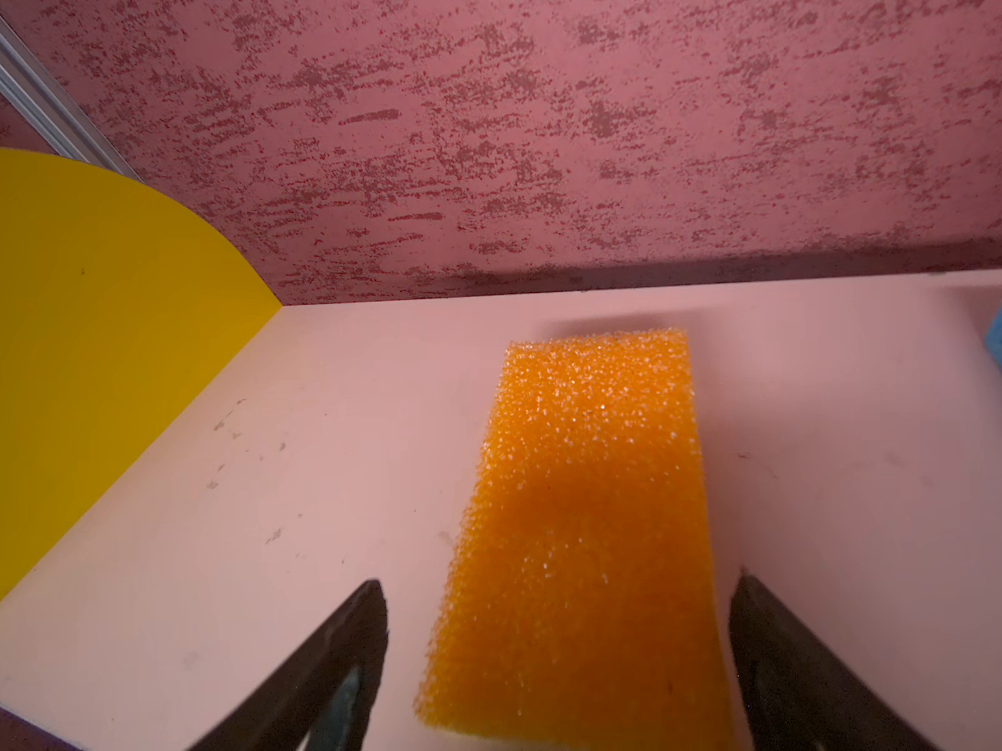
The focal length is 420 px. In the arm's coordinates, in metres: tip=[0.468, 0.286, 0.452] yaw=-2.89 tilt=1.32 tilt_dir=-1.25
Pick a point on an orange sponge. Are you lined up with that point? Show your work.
Orange sponge: pixel (582, 521)
Going straight down, the gripper lands at: (564, 624)
Error right in the picture: about 0.006 m
Error up in the picture: about 0.023 m
Picture right, in the arm's axes = (cos(yaw), sin(yaw)) = (cos(-2.89), sin(-2.89)) = (-0.969, -0.249)
Picture up, in the arm's axes = (-sin(yaw), cos(yaw)) = (0.249, -0.969)
Move = error right * picture right + error up * picture up = 0.006 * (-0.969, -0.249) + 0.023 * (0.249, -0.969) = (0.000, -0.024) m
Goal = tip + move = (0.468, 0.286) + (0.000, -0.024) = (0.468, 0.262) m
Length of the move = sqrt(0.000^2 + (-0.024)^2) = 0.024 m
Lined up (within 0.02 m)? 0.024 >= 0.02, so no
